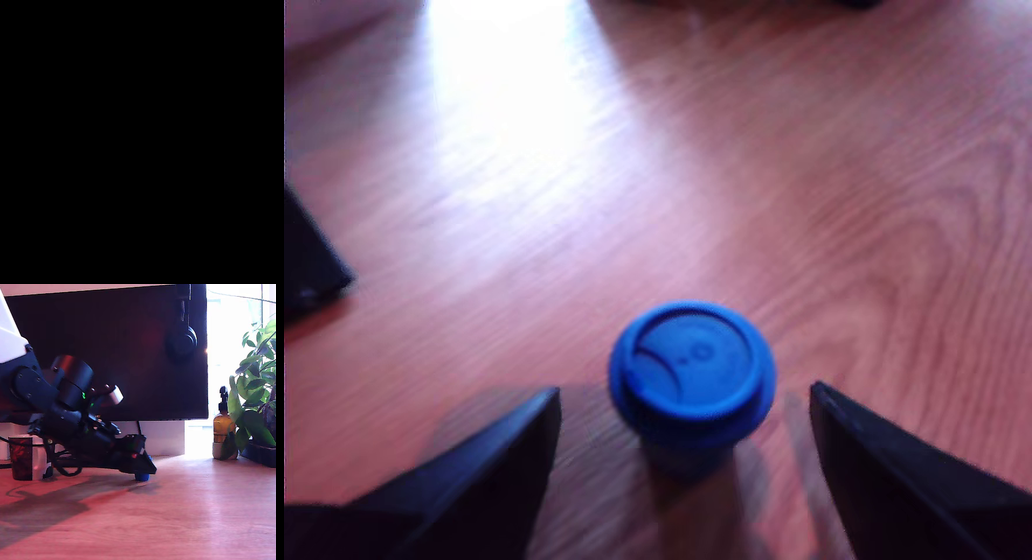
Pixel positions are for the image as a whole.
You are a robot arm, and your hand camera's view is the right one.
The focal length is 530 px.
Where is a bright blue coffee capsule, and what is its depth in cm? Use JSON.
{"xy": [693, 374], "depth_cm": 10.9}
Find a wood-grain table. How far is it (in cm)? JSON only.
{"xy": [775, 175], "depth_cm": 21.5}
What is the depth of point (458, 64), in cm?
27.2
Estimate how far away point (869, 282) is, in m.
0.179
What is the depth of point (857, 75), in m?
0.264
